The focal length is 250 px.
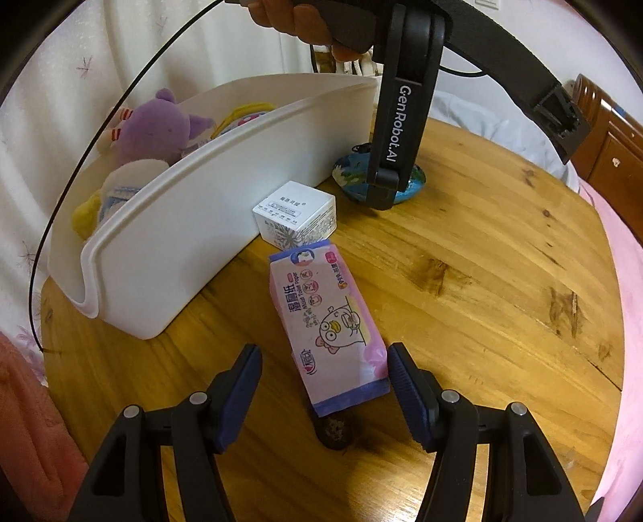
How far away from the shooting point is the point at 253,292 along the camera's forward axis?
0.504 feet

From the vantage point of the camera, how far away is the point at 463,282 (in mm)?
148

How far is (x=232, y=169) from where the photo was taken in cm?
12.3

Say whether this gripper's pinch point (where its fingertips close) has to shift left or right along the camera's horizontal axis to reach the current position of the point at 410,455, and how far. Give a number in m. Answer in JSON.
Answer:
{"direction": "right", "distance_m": 0.041}

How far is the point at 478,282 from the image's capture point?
0.147 meters

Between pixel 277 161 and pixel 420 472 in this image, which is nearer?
pixel 420 472

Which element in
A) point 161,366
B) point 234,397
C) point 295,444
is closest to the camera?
point 234,397

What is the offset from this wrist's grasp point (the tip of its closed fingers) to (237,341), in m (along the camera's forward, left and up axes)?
(0.007, 0.053, 0.001)

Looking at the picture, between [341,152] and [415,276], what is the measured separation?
0.132 metres

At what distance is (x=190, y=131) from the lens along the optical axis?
0.732 feet

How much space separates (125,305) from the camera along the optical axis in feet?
0.332

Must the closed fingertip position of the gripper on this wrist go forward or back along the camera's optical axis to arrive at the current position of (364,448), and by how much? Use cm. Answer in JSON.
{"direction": "back", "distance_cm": 2.9}

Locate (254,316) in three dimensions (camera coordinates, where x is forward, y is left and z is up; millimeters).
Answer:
(144, 43, -21)

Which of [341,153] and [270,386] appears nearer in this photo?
[270,386]

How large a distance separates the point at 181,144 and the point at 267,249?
0.187 m

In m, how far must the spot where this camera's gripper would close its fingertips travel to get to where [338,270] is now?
0.043

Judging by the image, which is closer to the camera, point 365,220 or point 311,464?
point 311,464

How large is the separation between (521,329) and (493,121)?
1.967ft

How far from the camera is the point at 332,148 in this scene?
0.623ft

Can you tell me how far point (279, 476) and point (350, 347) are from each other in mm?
77

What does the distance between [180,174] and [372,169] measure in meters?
0.102

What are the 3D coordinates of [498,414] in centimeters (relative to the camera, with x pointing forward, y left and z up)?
(6.3, -6.2, -4.7)

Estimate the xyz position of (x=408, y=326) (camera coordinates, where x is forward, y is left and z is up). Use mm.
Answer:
(135, -47, -25)

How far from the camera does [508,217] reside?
7.20 inches

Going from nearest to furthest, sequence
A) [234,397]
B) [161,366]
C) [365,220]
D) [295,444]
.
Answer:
[234,397]
[295,444]
[161,366]
[365,220]

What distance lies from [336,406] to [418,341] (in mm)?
58

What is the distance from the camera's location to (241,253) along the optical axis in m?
0.172
